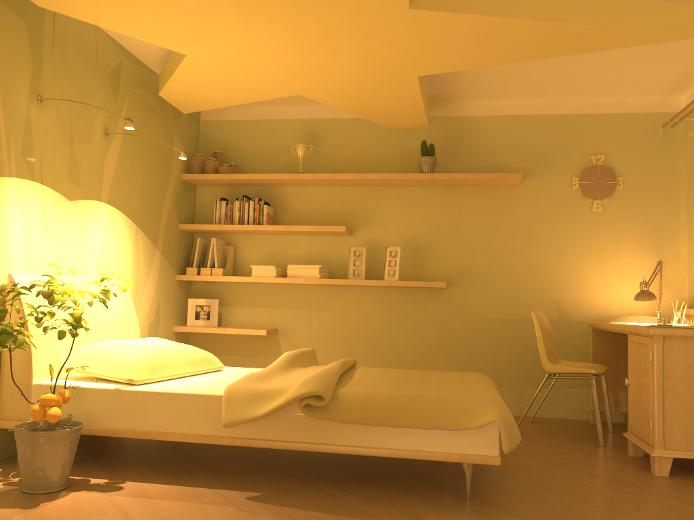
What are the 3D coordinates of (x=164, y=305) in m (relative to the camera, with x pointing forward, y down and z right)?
(4.51, 0.34, -1.37)

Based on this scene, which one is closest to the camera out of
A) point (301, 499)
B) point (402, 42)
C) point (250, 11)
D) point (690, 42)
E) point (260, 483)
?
point (301, 499)

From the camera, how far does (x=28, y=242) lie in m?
3.03

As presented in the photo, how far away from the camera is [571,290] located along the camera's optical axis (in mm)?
4499

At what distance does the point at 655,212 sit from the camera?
4.45 metres

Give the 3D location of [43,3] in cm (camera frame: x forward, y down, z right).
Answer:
(282, -120, -142)

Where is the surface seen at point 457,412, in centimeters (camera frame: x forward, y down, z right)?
(241, 61, 44)

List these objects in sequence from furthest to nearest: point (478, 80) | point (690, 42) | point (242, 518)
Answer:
1. point (478, 80)
2. point (690, 42)
3. point (242, 518)

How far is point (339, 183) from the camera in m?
4.73

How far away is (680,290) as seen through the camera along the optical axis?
14.4 ft

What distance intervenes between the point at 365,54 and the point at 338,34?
0.89 ft

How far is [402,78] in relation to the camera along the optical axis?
3.61 m

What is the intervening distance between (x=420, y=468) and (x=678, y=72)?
3097 millimetres

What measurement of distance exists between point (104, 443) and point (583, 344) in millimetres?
3315

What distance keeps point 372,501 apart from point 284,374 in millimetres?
835

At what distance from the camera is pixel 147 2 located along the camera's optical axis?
277 cm

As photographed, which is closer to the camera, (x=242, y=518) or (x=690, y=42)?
(x=242, y=518)

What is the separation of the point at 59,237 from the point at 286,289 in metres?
1.95

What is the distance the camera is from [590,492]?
2654mm

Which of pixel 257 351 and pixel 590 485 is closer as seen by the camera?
pixel 590 485

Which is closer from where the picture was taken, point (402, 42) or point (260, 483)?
point (260, 483)

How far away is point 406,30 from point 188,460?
238cm

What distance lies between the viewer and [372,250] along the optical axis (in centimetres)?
477
